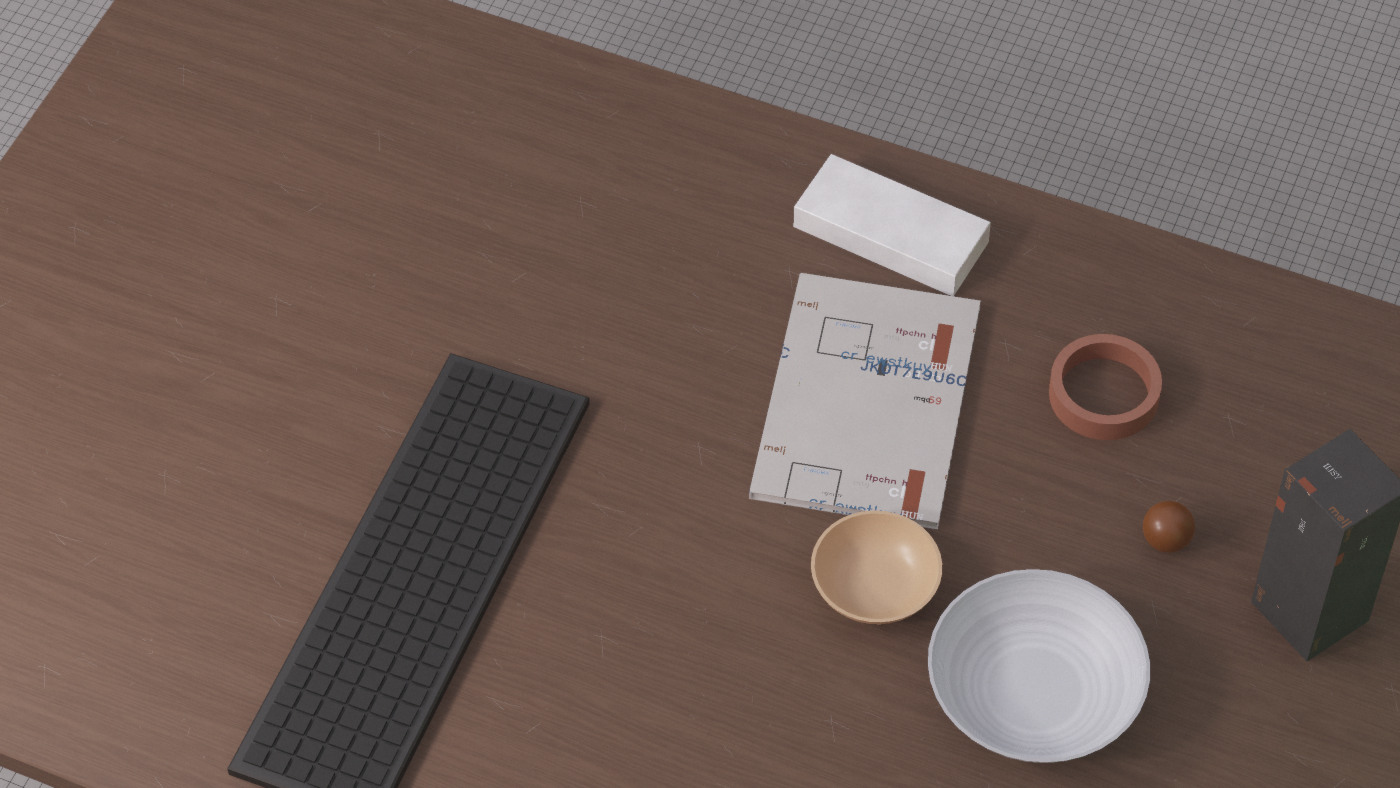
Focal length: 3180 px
1. Which sits further from the lens, the surface at column 1252, row 17 or the box at column 892, row 224?
The surface at column 1252, row 17 is deeper.
2. Distance of the ball at column 1168, row 526 from the lens?
About 2.61 metres.
3. What's the distance from my viewpoint to the surface at column 463, row 386?
The surface at column 463, row 386 sits about 2.73 metres away.
4. Is the surface at column 807, row 639 out past 2 metres from the camera? Return a boolean.
true
5. is the surface at column 537, row 421 closer than 1 metre to the camera
Return a boolean.
false
6. how far between the ball at column 1168, row 526 and the box at column 892, row 224
Estimated: 0.39 metres.
7. What's the distance from my viewpoint to the surface at column 1383, row 431?
It's about 2.71 metres away.
